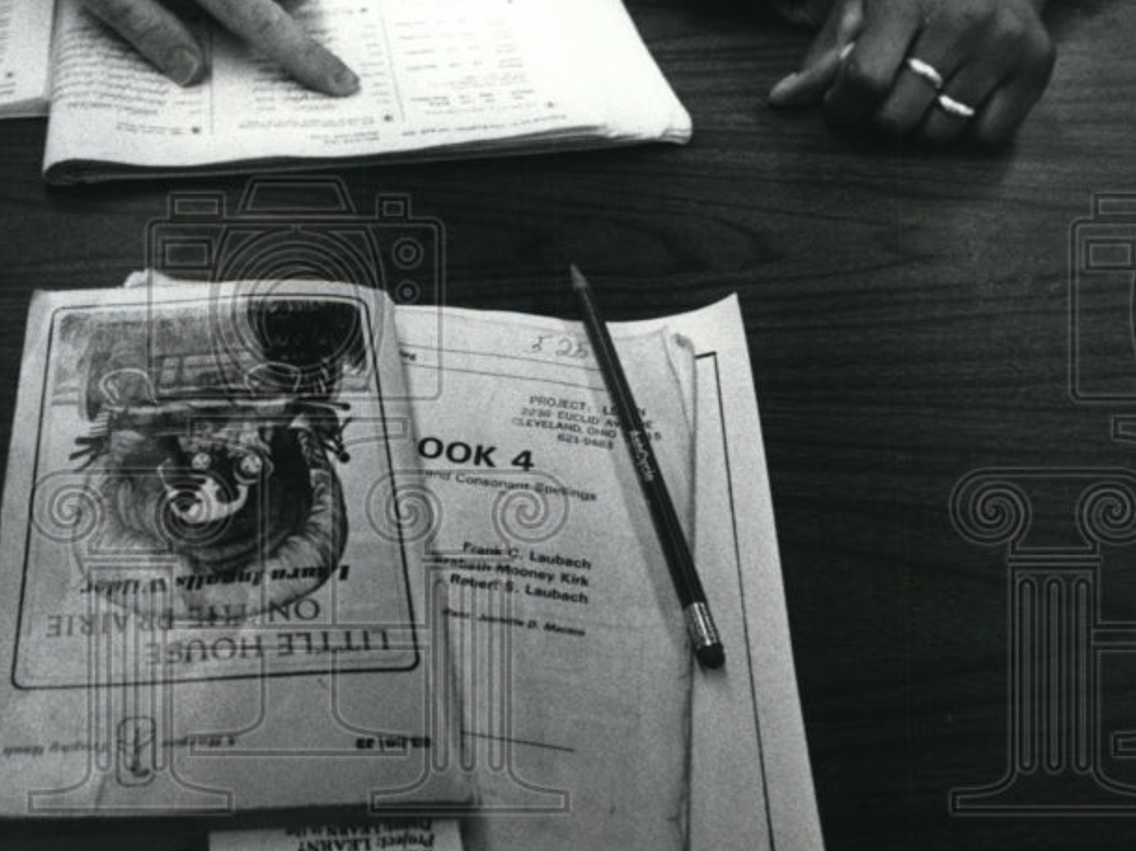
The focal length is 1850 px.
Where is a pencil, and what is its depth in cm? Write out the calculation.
Location: (652, 486)
Edges: (574, 267), (716, 665)
Span in pixels = √((716 - 574)² + (665 - 267)²) = 423 px
Real span ≈ 13.3 cm
Depth = focal length × real span / span in pixels = 1850 × 13.3 / 423 = 58.2 cm
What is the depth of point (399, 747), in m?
0.568
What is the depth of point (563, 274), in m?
0.625
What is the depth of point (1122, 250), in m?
0.648
